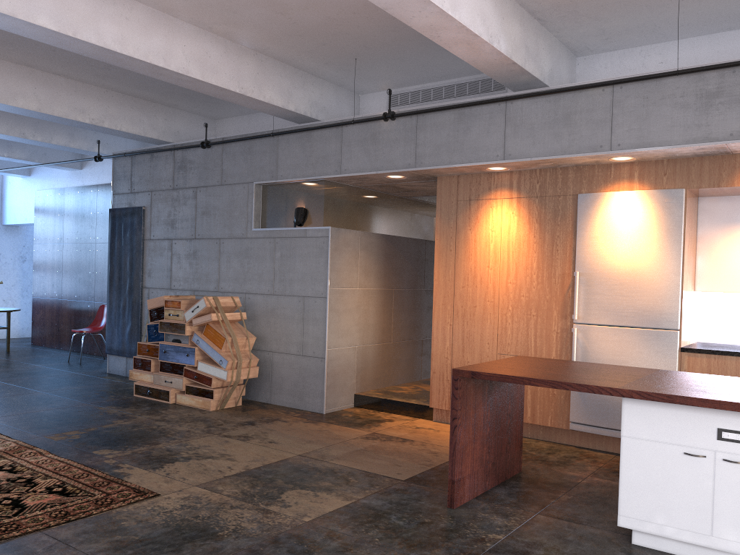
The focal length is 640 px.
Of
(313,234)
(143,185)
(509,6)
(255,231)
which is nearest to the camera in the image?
(509,6)

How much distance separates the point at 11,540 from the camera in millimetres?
3657

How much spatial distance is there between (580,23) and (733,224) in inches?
91.5

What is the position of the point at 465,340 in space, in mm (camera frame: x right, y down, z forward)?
(727, 520, 6856)

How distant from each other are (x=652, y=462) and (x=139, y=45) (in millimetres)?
5367

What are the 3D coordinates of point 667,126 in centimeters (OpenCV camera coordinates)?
(222, -135, 526)

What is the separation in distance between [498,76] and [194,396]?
4.87 metres

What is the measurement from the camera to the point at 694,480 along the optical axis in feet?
11.9

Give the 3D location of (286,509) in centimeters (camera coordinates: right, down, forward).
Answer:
(-74, 146, 428)

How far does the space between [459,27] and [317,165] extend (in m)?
2.99

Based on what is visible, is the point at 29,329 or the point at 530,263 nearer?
the point at 530,263

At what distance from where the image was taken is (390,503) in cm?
446

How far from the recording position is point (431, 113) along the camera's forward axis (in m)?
6.53

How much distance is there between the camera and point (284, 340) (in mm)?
7695

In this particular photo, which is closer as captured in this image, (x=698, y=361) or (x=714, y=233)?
(x=698, y=361)

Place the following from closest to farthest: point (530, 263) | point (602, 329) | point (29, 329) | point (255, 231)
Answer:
point (602, 329) → point (530, 263) → point (255, 231) → point (29, 329)

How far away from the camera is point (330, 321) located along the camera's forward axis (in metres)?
7.37

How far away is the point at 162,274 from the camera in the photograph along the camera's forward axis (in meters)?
9.04

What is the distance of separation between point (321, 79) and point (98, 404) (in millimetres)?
4655

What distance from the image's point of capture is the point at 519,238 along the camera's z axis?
651 centimetres

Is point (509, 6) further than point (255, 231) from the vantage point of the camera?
No

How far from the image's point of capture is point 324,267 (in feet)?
24.1

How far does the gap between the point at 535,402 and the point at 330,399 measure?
94.0 inches
